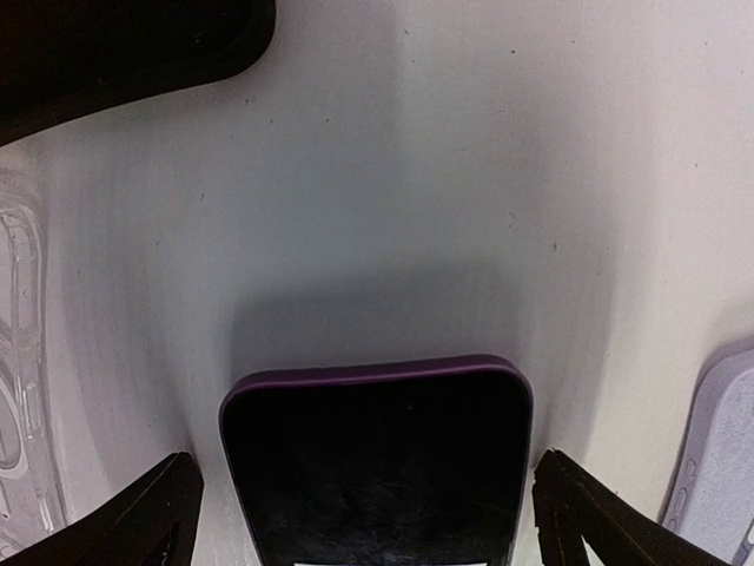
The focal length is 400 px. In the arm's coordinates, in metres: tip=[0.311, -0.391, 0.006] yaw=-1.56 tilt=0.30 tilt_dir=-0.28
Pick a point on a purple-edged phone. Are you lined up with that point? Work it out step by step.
Purple-edged phone: at (394, 462)
Where the gripper would land: (364, 483)
Gap right in the image ≈ 0.006 m
Gap up in the image ≈ 0.011 m
Image right, in the arm's axes = (cos(yaw), sin(yaw)) = (cos(-1.56), sin(-1.56)) = (0.011, -1.000)
Image up, in the arm's axes = (-sin(yaw), cos(yaw)) = (1.000, 0.011)
Move = gap right × image right + gap up × image up = 0.006 × (0.011, -1.000) + 0.011 × (1.000, 0.011) = (0.011, -0.006) m
New position = tip + move = (0.311, -0.391) + (0.011, -0.006) = (0.322, -0.397) m
Distance to move = √(0.011² + (-0.006)²) = 0.013 m
Lined up (within 0.02 m)? 0.013 < 0.02, so yes
